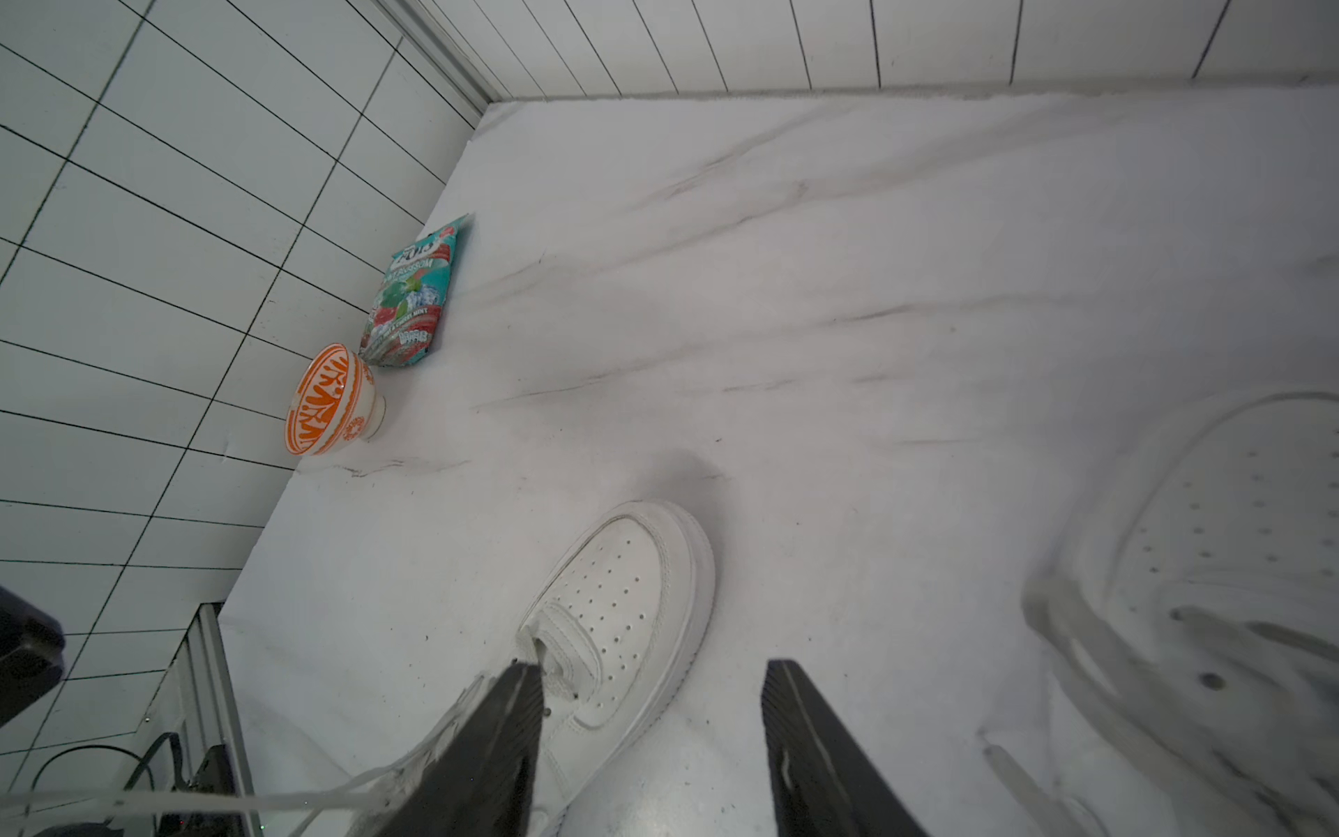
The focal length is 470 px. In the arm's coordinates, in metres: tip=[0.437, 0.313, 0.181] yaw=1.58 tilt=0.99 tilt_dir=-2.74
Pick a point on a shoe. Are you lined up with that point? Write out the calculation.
Shoe: pixel (621, 612)
Where the gripper would land if lowered straight down: (822, 661)
Offset right in the image ~ -0.079 m
Offset up in the image ~ 0.019 m
Image right, in the arm's axes = (cos(yaw), sin(yaw)) = (cos(1.58), sin(1.58)) = (-0.009, 1.000)
Image up, in the arm's axes = (-sin(yaw), cos(yaw)) = (-1.000, -0.009)
Move = offset right * image right + offset up * image up = -0.079 * (-0.009, 1.000) + 0.019 * (-1.000, -0.009) = (-0.018, -0.079) m
Goal = tip + move = (0.437, 0.313) + (-0.018, -0.079) = (0.419, 0.234) m
Distance to move = sqrt((-0.018)**2 + (-0.079)**2) = 0.081 m
Lined up (within 0.02 m)? 0.081 >= 0.02, so no
